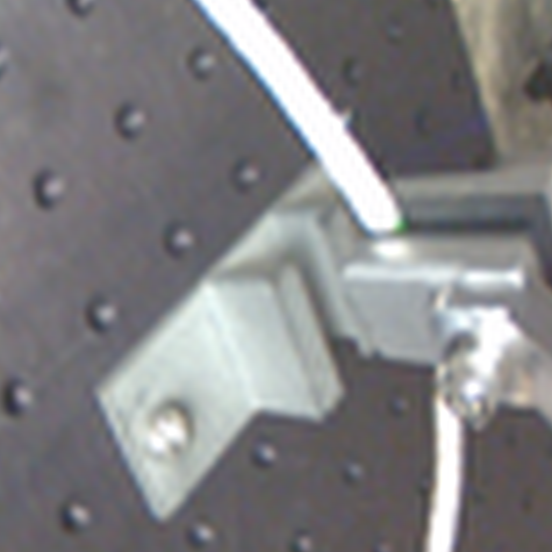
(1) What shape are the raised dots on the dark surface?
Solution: They are small and round.
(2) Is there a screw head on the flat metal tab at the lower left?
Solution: Yes, there is a shiny screw head on that tab.
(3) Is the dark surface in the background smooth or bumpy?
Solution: It is bumpy, with small raised dots spread across it.
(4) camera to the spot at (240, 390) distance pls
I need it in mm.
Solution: ~188 millimeters.
